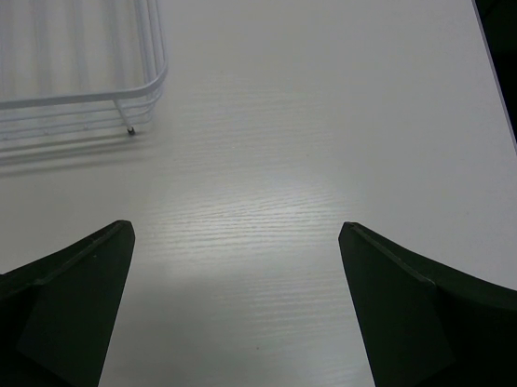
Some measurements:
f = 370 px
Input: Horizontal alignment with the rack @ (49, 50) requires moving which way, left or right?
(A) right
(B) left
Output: B
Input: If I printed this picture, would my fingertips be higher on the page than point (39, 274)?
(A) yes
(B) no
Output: A
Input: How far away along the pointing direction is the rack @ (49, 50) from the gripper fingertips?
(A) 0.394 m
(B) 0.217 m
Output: B
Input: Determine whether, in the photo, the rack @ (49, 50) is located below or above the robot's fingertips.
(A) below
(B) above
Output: B
